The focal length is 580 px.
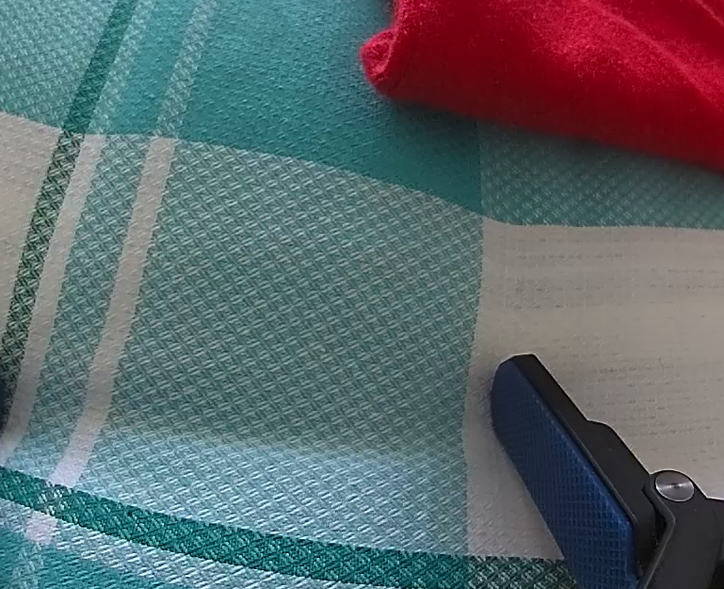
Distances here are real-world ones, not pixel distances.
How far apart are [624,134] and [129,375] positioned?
11.8 centimetres

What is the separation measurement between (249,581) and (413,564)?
2.7 centimetres

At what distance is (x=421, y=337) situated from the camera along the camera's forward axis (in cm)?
10.6

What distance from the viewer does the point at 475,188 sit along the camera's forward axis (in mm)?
120

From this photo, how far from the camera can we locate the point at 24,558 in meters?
0.075

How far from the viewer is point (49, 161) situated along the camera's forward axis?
0.099 meters

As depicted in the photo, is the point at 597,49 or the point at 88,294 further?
the point at 597,49

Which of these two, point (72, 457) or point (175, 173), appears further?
point (175, 173)

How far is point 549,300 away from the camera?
11.5 cm

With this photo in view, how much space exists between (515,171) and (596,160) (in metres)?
0.024

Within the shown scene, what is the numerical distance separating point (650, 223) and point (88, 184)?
0.125m

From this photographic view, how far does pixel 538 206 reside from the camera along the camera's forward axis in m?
0.123

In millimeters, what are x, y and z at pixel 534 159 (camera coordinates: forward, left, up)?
(127, -40, 29)

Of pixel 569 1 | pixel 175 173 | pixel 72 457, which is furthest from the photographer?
pixel 569 1

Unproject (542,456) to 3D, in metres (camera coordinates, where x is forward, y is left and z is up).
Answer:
(0.091, -0.031, -0.027)

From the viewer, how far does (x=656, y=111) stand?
12.3cm

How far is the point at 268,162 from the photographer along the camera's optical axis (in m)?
0.110

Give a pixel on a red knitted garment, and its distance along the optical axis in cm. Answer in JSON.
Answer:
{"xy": [611, 15], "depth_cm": 13.6}
